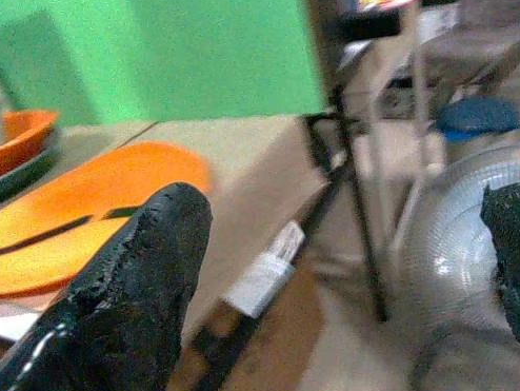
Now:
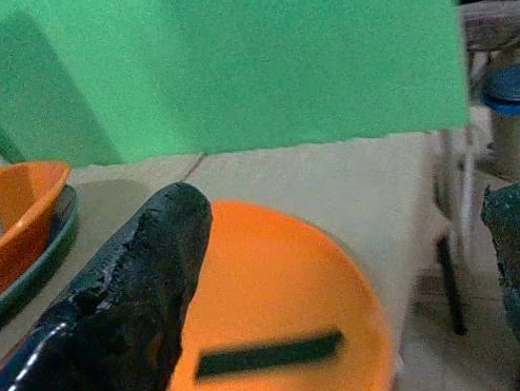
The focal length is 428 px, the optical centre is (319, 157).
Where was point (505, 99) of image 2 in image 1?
[453, 127]
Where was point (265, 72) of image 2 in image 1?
[196, 64]
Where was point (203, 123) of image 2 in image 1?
[156, 98]
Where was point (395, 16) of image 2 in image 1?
[271, 32]
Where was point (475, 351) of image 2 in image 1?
[391, 337]
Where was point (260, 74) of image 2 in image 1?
[192, 65]
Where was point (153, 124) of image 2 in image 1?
[123, 97]
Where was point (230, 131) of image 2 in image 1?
[173, 105]
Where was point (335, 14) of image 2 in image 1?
[236, 28]
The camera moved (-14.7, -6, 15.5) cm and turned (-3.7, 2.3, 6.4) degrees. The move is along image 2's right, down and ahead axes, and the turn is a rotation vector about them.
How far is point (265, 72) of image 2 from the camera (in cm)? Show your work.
In image 1: (196, 64)
Lens distortion: small
With the camera's turn undone = (196, 64) rotated by (3.7, -2.3, -6.4) degrees = (164, 49)
Parallax in x = 164 − 265 = -101 px
Pixels from centre = 164 − 319 = -155 px
Depth = (focal length × move right − pixels from centre × move ahead) ÷ parallax = (428 × (-14.7) − (-155) × 15.5) ÷ (-101) = (-6291.6 − (-2402.5)) ÷ (-101) = -3889.1 ÷ (-101) = 38.5 cm
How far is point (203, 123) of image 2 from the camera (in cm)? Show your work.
In image 1: (156, 98)
Lens distortion: small
With the camera's turn undone = (156, 98) rotated by (3.7, -2.3, -6.4) degrees = (127, 88)
Parallax in x = 127 − 203 = -76 px
Pixels from centre = 127 − 319 = -192 px
Depth = (focal length × move right − pixels from centre × move ahead) ÷ parallax = (428 × (-14.7) − (-192) × 15.5) ÷ (-76) = (-6291.6 − (-2976)) ÷ (-76) = -3315.6 ÷ (-76) = 43.6 cm
